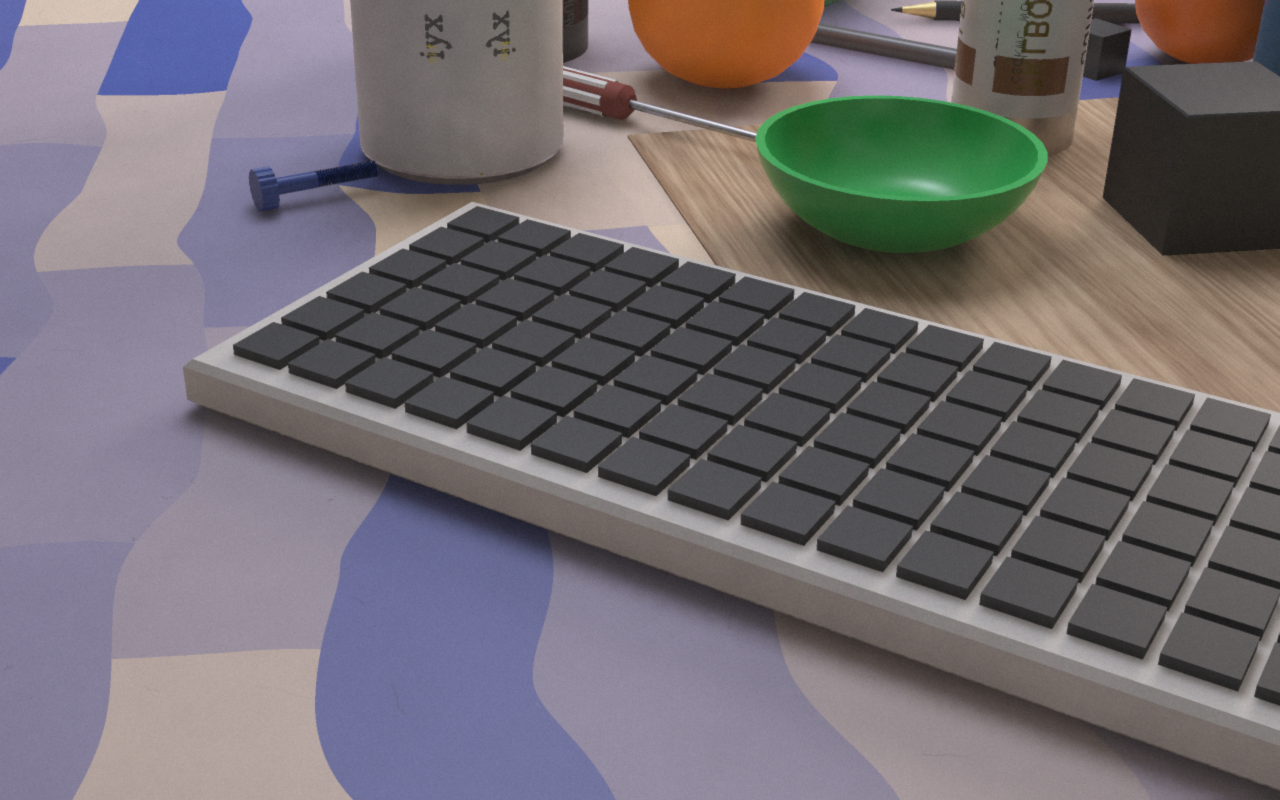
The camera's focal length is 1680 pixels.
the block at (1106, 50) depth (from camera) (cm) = 69.3
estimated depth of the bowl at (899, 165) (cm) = 58.4
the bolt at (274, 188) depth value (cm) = 56.0
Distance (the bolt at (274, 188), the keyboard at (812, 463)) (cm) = 24.5
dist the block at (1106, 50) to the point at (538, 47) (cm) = 25.7
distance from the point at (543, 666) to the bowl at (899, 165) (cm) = 28.7
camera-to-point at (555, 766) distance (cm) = 33.2
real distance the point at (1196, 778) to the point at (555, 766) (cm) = 12.7
